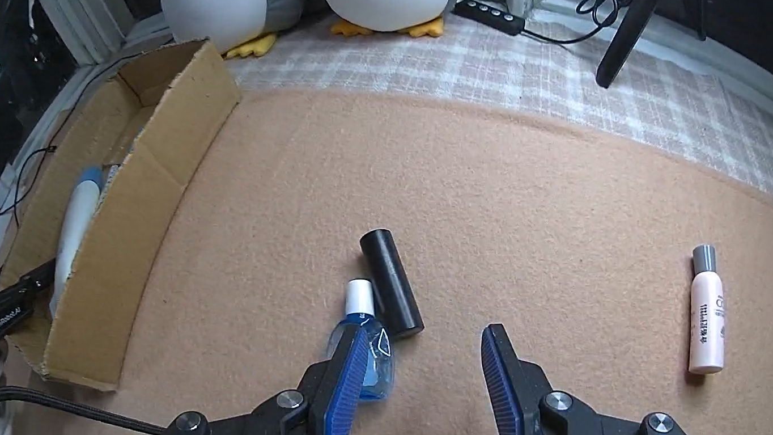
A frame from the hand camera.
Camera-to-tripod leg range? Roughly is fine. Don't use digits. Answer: Nineteen centimetres.
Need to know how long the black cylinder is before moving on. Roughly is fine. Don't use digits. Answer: Five centimetres.
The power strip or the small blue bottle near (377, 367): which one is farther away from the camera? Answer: The power strip.
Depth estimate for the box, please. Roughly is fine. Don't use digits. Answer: Sixteen centimetres.
